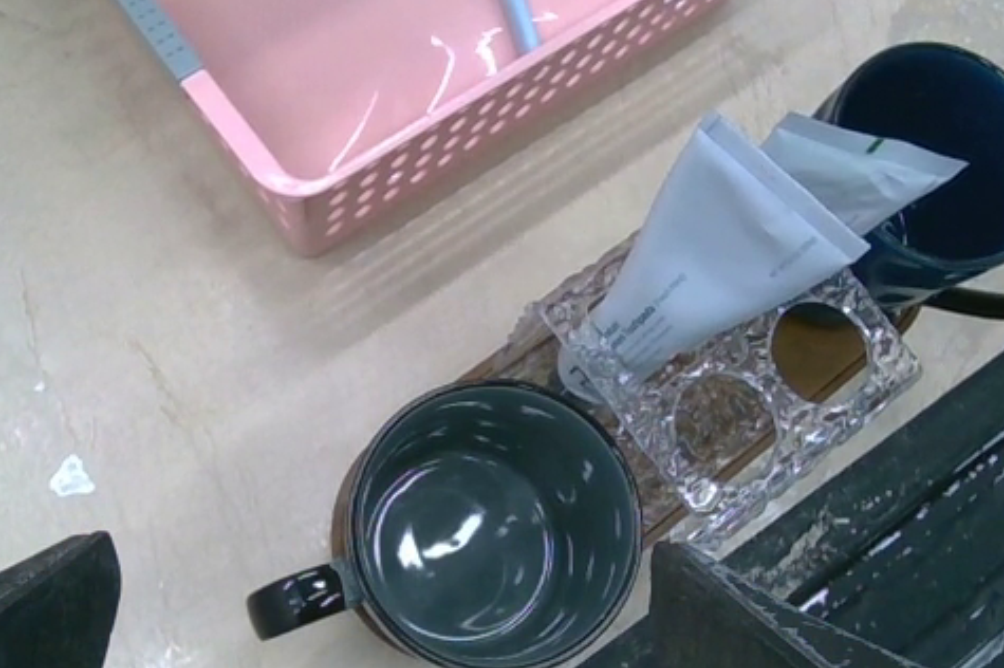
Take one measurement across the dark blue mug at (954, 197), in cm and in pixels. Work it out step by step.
Actual size: about 11.3 cm
Edge pixels: (919, 45), (982, 315)
Size in pixels = sqrt((982 - 919)^2 + (315 - 45)^2) = 277 px
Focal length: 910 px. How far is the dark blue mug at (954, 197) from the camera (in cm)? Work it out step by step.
Depth = focal length * actual size / size in pixels = 910 * 11.3 / 277 = 37.1 cm
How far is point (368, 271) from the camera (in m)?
0.411
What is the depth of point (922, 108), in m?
0.359
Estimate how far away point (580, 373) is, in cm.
30.5
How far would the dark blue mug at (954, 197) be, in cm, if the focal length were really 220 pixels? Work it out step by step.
Depth = focal length * actual size / size in pixels = 220 * 11.3 / 277 = 9.0 cm
